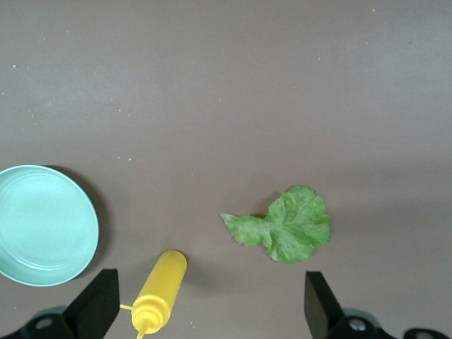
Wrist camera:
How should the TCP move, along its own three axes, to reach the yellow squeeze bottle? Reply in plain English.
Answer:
Expressed in the hand's own frame, the displacement to the yellow squeeze bottle is 9 centimetres to the left, 14 centimetres down and 20 centimetres forward.
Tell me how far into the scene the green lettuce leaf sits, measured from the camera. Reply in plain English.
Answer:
The distance between the camera and the green lettuce leaf comes out to 50 centimetres.
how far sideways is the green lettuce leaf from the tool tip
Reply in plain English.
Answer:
In the left-right direction, the green lettuce leaf is displaced from the claw by 11 centimetres to the right.
